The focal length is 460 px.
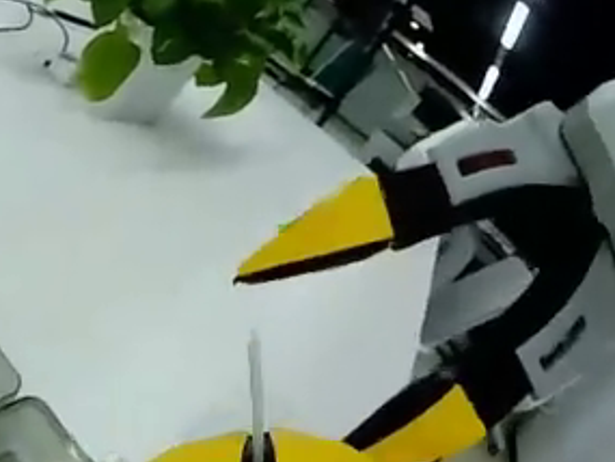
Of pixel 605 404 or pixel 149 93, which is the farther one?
pixel 605 404

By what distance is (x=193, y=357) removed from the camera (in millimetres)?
313

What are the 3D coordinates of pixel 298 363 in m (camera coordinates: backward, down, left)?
(-0.397, 0.119, 0.006)

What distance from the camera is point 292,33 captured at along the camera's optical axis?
56.8cm

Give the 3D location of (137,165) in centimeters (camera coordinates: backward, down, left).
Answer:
(-49.0, -7.6, 19.3)

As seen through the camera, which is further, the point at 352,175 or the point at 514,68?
the point at 514,68

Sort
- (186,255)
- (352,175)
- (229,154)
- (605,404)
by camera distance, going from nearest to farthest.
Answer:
1. (186,255)
2. (229,154)
3. (352,175)
4. (605,404)

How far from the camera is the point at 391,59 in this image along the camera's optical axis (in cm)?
533.6

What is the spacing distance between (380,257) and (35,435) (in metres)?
0.767

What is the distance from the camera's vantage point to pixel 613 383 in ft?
6.189

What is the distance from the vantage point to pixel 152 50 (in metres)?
0.499

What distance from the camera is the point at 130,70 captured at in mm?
495

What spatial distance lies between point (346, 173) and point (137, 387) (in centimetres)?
112.3

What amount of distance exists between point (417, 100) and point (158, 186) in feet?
17.172

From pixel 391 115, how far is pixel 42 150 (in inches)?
208.28

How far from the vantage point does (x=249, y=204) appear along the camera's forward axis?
2.060ft

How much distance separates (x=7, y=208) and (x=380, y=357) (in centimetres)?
42.0

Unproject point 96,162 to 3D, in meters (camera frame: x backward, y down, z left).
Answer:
(-0.432, -0.071, 0.218)

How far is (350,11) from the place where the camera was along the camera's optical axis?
1749 millimetres

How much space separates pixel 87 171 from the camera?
1.334 feet

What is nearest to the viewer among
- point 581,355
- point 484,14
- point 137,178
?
point 581,355

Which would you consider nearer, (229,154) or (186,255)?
(186,255)

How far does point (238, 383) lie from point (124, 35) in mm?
411
